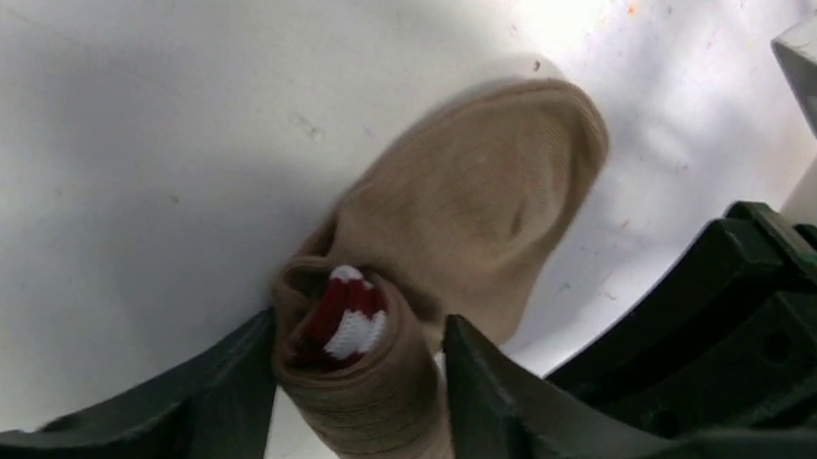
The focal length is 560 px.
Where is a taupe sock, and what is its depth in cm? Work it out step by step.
Location: (456, 220)
Opposite edges: (332, 448), (502, 88)
Span in pixels = √((502 − 332)² + (448 − 88)²) = 398 px
Real span ≈ 11.1 cm
Depth = focal length × real span ÷ span in pixels = 560 × 11.1 ÷ 398 = 15.6 cm
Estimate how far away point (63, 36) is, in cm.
9.6
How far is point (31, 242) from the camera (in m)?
0.109
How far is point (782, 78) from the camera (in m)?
0.263
